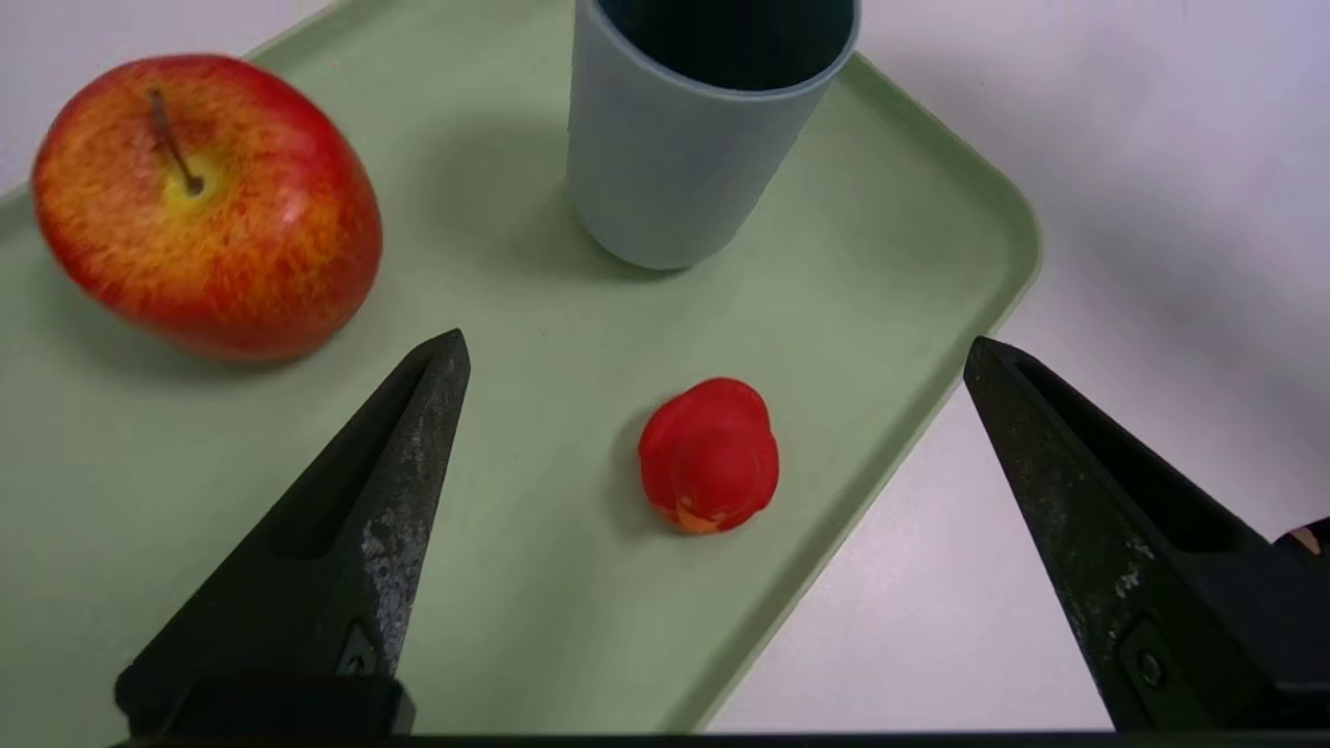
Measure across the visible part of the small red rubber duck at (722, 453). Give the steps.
True size ≈ 4.5 cm
Edges: (640, 476), (775, 439)
Size in the image = √((775 − 640)² + (476 − 439)²) = 140 px
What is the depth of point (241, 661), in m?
0.06
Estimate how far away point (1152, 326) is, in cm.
28.9
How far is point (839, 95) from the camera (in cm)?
29.6
